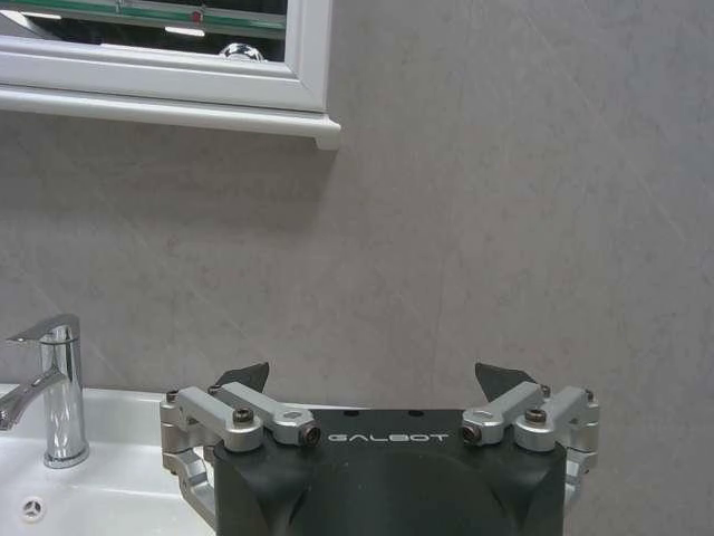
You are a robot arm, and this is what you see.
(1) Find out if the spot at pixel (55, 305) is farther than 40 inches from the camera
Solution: no
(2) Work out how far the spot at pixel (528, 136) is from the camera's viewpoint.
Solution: The spot at pixel (528, 136) sits about 24 inches away.
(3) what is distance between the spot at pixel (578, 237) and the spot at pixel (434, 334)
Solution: I get 10 inches.
